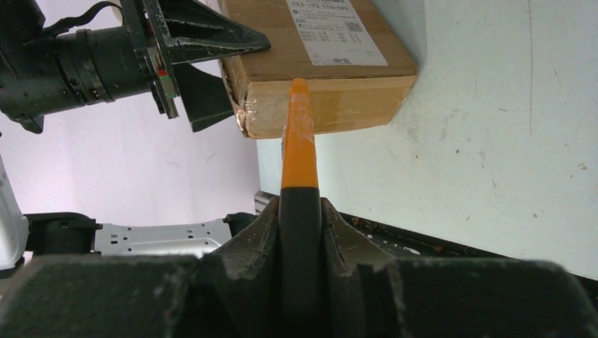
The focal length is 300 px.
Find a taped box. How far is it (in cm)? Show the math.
Pixel: (337, 48)
Edge pixels: (222, 69), (417, 69)
Span in the image = 417 - 222 = 195 px
True span ≈ 18.4 cm
Distance = focal length * true span / span in the image = 300 * 18.4 / 195 = 28.3 cm
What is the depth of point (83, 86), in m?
0.24
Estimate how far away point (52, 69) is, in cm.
22.7
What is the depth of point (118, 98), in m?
0.26
